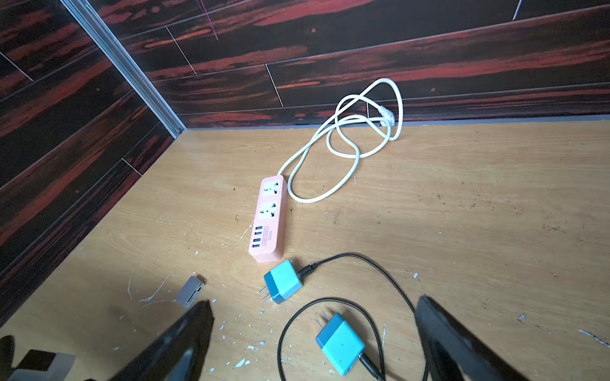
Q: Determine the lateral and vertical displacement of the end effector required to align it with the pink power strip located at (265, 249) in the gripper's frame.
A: 0.071 m left, 0.147 m down
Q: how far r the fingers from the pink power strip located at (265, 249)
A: about 0.261 m
